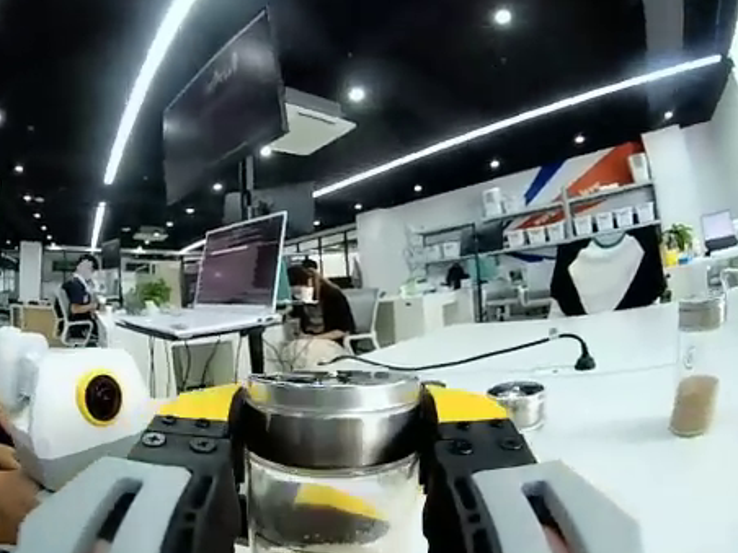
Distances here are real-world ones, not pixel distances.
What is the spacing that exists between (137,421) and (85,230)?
22.299ft

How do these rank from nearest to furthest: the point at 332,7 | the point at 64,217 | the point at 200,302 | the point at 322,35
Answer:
the point at 200,302
the point at 332,7
the point at 322,35
the point at 64,217

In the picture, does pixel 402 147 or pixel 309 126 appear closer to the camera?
pixel 309 126

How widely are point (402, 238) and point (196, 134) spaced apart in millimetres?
5269

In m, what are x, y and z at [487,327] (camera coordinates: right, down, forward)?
(0.394, 0.174, 1.097)

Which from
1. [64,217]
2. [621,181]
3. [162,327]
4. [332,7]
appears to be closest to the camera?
[162,327]

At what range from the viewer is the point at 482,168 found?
531.0cm

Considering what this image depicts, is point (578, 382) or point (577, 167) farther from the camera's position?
point (577, 167)

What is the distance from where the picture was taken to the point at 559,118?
3883mm

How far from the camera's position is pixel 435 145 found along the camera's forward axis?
12.800 feet

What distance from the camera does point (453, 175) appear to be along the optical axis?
5559mm

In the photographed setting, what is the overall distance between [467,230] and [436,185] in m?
2.135

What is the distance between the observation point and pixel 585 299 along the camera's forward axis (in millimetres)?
1033

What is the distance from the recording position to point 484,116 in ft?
12.755

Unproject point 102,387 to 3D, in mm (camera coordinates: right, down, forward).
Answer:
(-114, 54, 112)

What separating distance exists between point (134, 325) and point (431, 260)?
5349mm

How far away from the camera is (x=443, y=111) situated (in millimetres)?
3782

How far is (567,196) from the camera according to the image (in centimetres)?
426.8

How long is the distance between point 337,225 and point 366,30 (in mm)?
4072

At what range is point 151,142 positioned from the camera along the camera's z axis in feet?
11.283

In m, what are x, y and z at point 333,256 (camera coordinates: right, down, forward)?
(-0.626, -0.349, 6.140)

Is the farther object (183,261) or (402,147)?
(183,261)

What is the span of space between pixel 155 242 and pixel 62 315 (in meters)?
3.123
